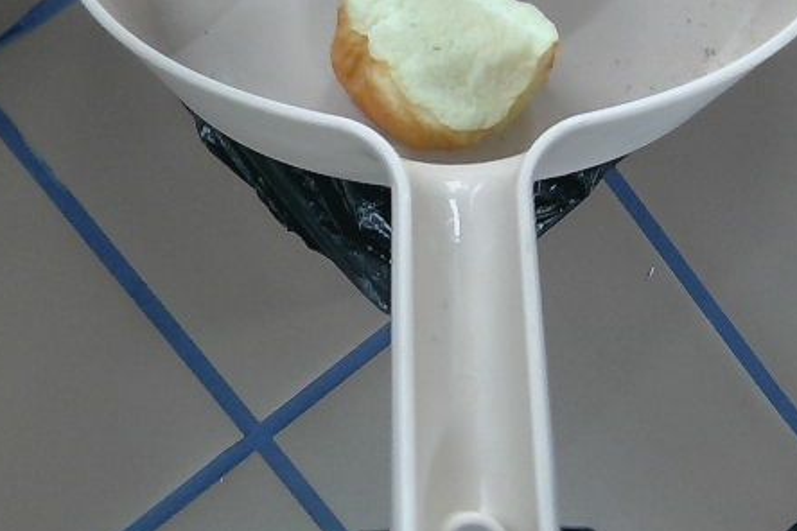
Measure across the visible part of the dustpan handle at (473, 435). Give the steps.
True span: about 2.7 cm
Edge pixels: (396, 437), (549, 435)
Apparent span = sqrt((549 - 396)^2 + (437 - 435)^2) = 153 px
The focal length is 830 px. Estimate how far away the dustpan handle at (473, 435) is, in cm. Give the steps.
Depth = focal length * true span / apparent span = 830 * 2.7 / 153 = 14.6 cm
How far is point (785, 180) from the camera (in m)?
0.476
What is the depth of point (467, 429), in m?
0.156
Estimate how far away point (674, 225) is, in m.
0.467
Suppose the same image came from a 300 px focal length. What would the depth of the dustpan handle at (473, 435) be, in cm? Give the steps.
Depth = focal length * true span / apparent span = 300 * 2.7 / 153 = 5.3 cm
